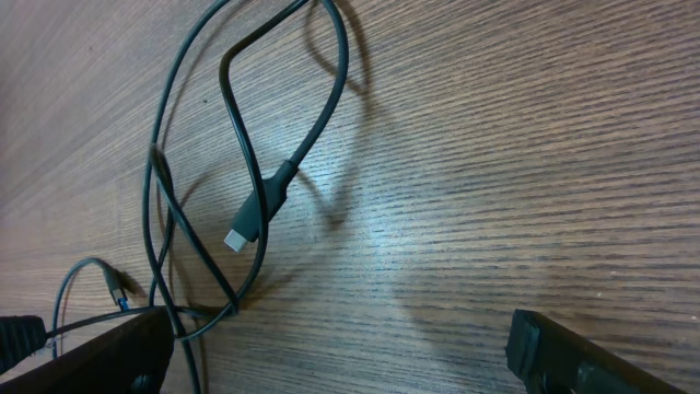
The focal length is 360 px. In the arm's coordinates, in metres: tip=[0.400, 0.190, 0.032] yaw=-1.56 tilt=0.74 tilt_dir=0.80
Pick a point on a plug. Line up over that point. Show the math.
Plug: pixel (244, 233)
Going straight down, the gripper lands at: (410, 298)
Gap right in the image ≈ -0.064 m
Gap up in the image ≈ 0.022 m
Image right, in the arm's axes = (cos(yaw), sin(yaw)) = (cos(-1.56), sin(-1.56)) = (0.011, -1.000)
Image up, in the arm's axes = (-sin(yaw), cos(yaw)) = (1.000, 0.011)
Move = gap right × image right + gap up × image up = -0.064 × (0.011, -1.000) + 0.022 × (1.000, 0.011) = (0.021, 0.064) m
New position = tip + move = (0.400, 0.190) + (0.021, 0.064) = (0.421, 0.254) m
Length of the move = √(0.021² + 0.064²) = 0.067 m
Lined up before moving (within 0.02 m)? 0.067 ≥ 0.02, so no
